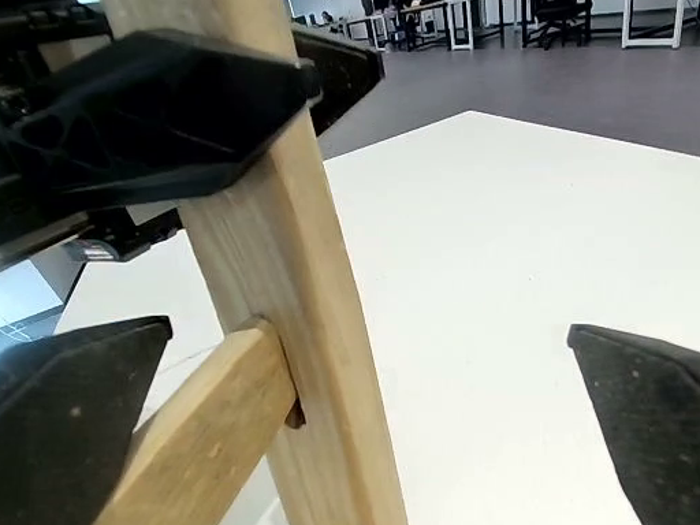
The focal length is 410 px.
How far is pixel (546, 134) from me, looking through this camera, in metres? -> 0.573 metres
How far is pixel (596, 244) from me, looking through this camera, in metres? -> 0.334 metres
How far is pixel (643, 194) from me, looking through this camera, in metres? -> 0.382 metres
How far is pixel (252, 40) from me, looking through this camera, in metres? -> 0.080 metres
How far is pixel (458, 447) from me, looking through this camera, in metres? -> 0.210 metres
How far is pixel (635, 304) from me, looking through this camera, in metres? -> 0.268 metres
